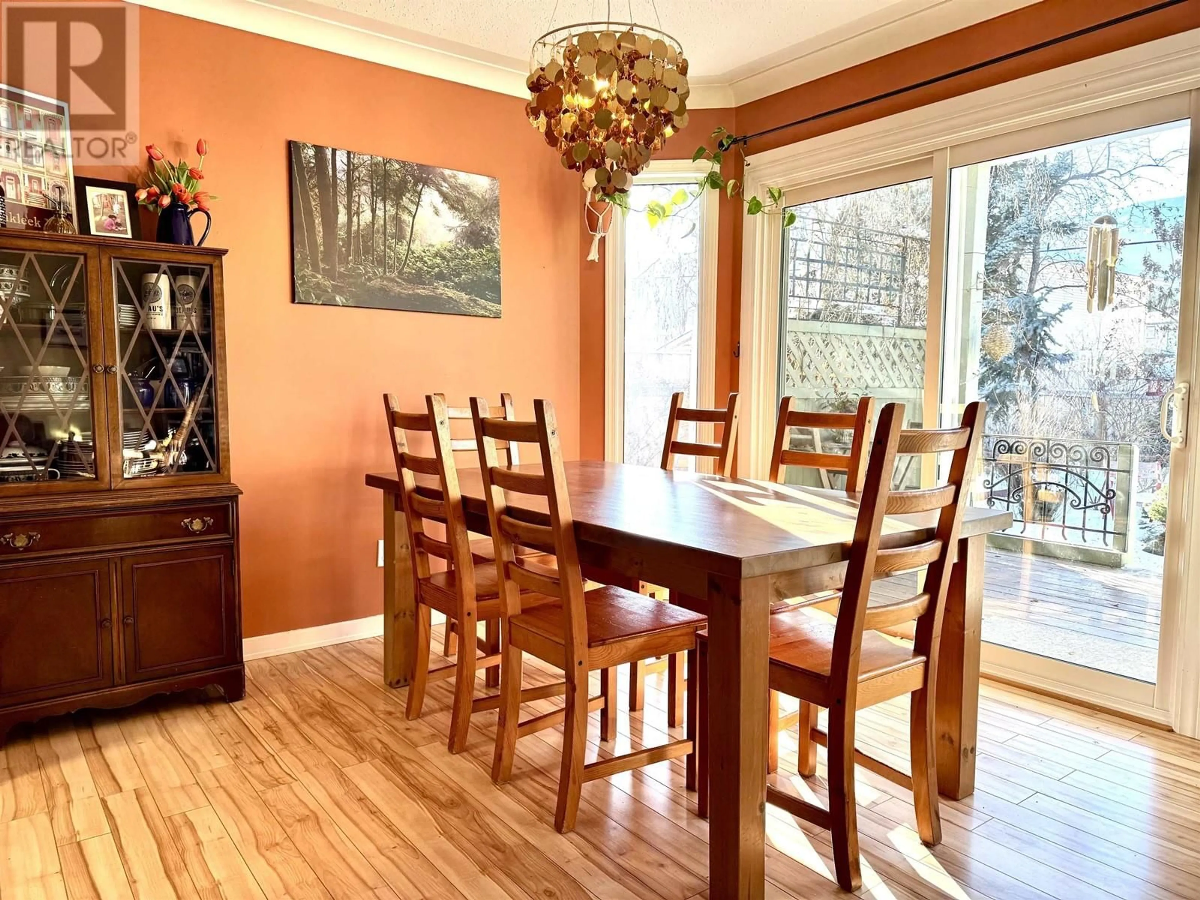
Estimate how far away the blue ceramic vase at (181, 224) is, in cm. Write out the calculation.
Edges: (157, 224), (211, 224)
True span: about 20.1 cm
Span in the image = 211 - 157 = 54 px
Focal length: about 790 px
Depth = focal length * true span / span in the image = 790 * 20.1 / 54 = 294.1 cm
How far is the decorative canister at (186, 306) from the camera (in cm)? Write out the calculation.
Edges: (187, 274), (188, 330)
True span: about 20.3 cm
Span in the image = sqrt((188 - 187)^2 + (330 - 274)^2) = 56 px
Depth = focal length * true span / span in the image = 790 * 20.3 / 56 = 286.4 cm
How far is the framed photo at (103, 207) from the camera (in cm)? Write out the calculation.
Edges: (76, 207), (138, 207)
True span: about 22.7 cm
Span in the image = 138 - 76 = 62 px
Depth = focal length * true span / span in the image = 790 * 22.7 / 62 = 289.2 cm
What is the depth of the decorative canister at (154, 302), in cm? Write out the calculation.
Edges: (156, 272), (156, 330)
True span: about 20.6 cm
Span in the image = 330 - 272 = 58 px
Depth = focal length * true span / span in the image = 790 * 20.6 / 58 = 280.6 cm
